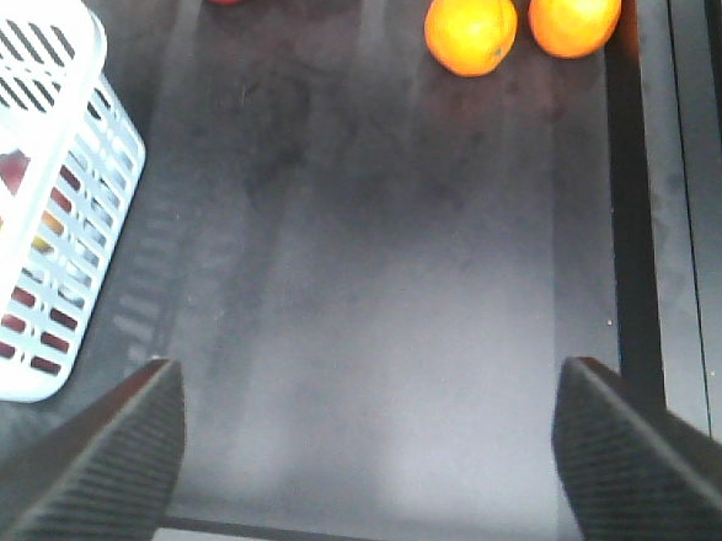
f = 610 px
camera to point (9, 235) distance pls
0.35 m
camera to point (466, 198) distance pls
0.49 m
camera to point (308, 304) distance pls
0.47 m
